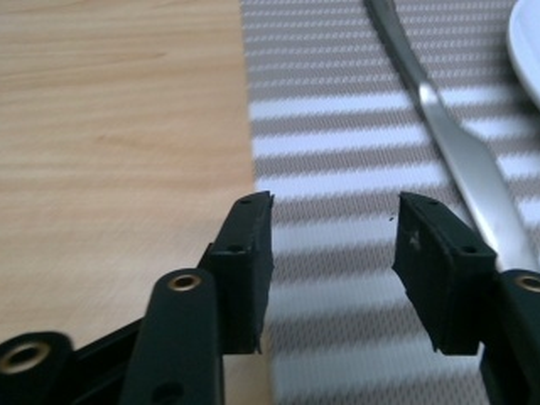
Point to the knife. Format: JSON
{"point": [456, 144]}
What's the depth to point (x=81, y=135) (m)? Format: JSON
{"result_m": 0.163}
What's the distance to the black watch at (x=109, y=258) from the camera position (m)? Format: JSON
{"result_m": null}
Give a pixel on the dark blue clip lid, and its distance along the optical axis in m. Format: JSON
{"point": null, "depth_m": null}
